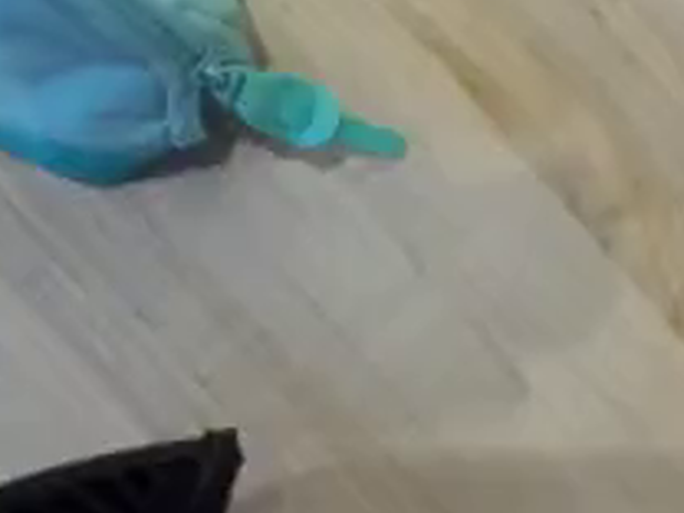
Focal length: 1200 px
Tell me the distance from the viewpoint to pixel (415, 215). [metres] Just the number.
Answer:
0.363
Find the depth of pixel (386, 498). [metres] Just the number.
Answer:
0.352
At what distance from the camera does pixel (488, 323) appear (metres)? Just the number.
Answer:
0.358
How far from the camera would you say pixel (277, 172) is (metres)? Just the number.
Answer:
0.364
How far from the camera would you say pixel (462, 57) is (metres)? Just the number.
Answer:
0.369
